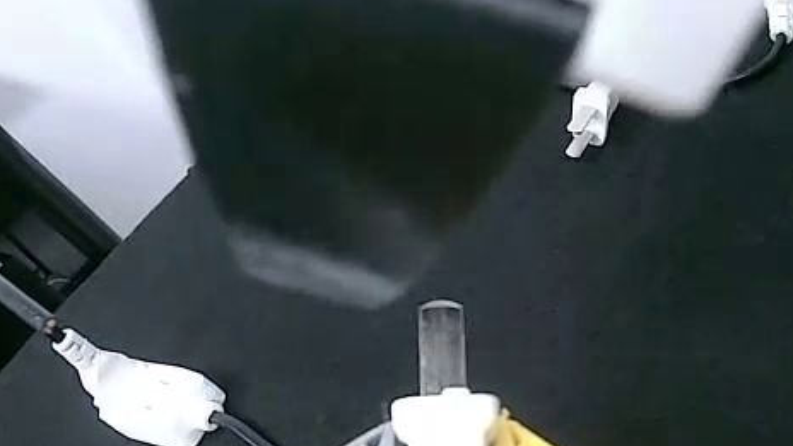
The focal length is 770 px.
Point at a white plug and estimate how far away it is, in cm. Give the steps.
Position in the image: (156, 404)
Edges: (119, 430), (143, 361)
Size in pixels = sqrt((143 - 119)^2 + (430 - 361)^2) = 73 px
True size ≈ 3.0 cm
Depth = focal length * true size / size in pixels = 770 * 3.0 / 73 = 31.6 cm
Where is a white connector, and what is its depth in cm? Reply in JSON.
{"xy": [445, 429], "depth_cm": 11.5}
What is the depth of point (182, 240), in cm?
43.6
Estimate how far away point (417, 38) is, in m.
0.065
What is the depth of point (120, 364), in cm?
32.2
